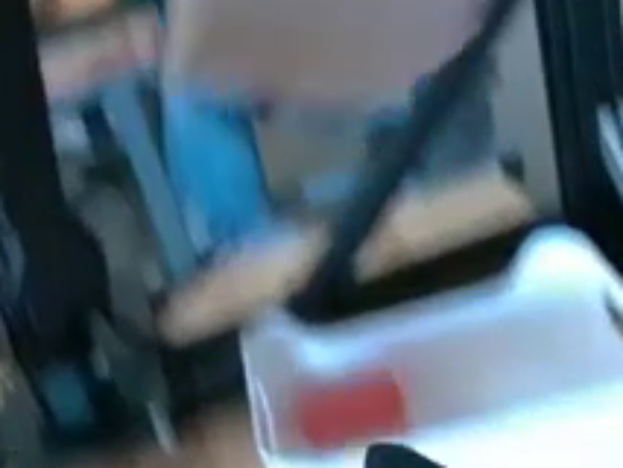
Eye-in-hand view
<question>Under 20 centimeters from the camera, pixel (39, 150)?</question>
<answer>Nope</answer>
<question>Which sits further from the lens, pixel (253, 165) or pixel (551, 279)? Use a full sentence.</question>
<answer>Looking at pixel (551, 279) and pixel (253, 165), the one further back is pixel (253, 165).</answer>
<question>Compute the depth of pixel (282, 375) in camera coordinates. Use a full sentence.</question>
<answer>The distance between the lens and pixel (282, 375) is 56.9 centimeters.</answer>
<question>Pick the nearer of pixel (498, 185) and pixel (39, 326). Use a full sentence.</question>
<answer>The nearer to the camera, of pixel (498, 185) and pixel (39, 326), is pixel (39, 326).</answer>
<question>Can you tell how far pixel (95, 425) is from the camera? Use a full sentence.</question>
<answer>The estimated depth of pixel (95, 425) from the camera is 62.7 centimeters.</answer>
